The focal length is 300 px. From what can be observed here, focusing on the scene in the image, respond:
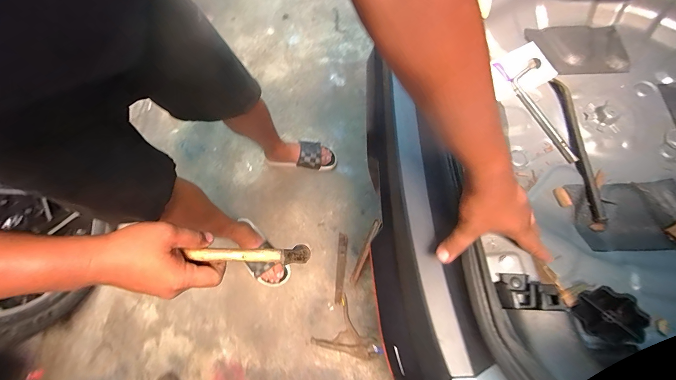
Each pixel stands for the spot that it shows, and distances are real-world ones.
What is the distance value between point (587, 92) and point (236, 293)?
3.764 feet

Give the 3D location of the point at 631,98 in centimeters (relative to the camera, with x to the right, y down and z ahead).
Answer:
(69.0, -21.5, 69.7)

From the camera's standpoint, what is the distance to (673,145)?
0.642 metres

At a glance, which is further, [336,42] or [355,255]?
[336,42]

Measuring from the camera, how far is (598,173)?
62.3 cm

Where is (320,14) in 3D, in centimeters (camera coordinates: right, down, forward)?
(-8.4, -85.5, 144.2)

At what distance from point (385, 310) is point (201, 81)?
2.050 feet

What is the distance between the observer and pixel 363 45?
1338 mm

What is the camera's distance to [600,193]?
613 mm

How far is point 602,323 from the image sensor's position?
17.64 inches

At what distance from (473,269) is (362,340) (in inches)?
26.39

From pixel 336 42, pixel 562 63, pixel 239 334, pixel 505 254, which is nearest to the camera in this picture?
pixel 505 254

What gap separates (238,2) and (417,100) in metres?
1.578

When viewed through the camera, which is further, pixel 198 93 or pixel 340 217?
pixel 340 217

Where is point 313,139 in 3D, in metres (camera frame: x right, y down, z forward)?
(-0.103, -0.211, 1.234)

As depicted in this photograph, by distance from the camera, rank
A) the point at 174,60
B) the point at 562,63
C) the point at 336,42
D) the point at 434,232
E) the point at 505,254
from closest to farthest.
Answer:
1. the point at 505,254
2. the point at 434,232
3. the point at 174,60
4. the point at 562,63
5. the point at 336,42

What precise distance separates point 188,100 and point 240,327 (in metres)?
0.724

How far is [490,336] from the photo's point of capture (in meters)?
0.354

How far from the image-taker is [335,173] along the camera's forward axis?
3.827 ft

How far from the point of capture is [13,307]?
0.777 metres

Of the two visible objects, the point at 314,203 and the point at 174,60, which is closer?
the point at 174,60

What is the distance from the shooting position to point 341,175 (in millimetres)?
1163

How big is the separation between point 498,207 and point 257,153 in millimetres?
1012
